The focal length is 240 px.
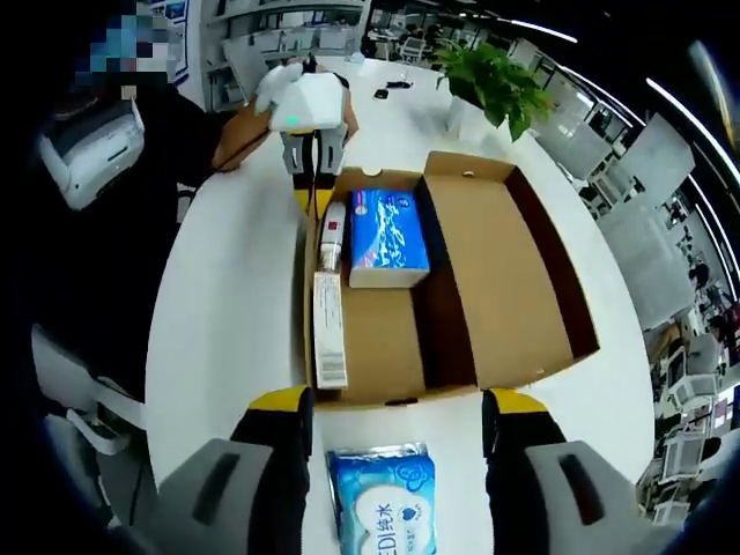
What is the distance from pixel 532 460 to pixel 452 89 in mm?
755

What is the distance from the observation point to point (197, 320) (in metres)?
0.26

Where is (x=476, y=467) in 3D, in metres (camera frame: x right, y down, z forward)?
(0.122, 0.247, 0.240)

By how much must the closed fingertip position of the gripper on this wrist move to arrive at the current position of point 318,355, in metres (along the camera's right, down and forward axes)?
(-0.074, 0.013, 0.088)

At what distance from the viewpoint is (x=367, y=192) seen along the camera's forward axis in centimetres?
33.9

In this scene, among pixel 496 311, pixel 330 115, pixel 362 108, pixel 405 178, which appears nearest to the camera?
pixel 330 115

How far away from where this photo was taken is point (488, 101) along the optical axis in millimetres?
457

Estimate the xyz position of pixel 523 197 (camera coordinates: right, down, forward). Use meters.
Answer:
(0.215, -0.134, 0.322)

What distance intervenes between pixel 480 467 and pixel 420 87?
133.5 centimetres

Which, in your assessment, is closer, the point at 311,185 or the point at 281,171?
the point at 311,185

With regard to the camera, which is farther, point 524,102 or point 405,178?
point 524,102

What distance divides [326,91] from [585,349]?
41.3 cm

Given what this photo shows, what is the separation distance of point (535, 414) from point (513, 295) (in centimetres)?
21.1

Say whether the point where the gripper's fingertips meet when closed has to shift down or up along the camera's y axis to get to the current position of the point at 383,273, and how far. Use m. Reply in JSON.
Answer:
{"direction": "up", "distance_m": 0.067}

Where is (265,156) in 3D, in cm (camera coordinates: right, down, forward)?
(-25.9, -27.1, 42.9)

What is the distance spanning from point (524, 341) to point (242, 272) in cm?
37.1

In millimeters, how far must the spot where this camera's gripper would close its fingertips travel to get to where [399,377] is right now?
167

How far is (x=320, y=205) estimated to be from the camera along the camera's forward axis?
1.021 ft

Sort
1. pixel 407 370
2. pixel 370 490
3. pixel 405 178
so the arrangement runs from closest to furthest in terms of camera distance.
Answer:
pixel 370 490, pixel 407 370, pixel 405 178

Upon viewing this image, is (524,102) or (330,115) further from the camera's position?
(524,102)

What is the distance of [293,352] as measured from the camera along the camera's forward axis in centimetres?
27.3

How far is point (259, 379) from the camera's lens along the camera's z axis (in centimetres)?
24.7

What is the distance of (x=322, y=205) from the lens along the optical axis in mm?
313

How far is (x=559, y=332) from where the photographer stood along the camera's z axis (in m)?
0.24

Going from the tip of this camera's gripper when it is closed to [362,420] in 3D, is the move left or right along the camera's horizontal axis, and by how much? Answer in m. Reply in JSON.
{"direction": "left", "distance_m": 0.038}

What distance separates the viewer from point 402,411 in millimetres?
266

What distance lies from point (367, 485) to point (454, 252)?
265 mm
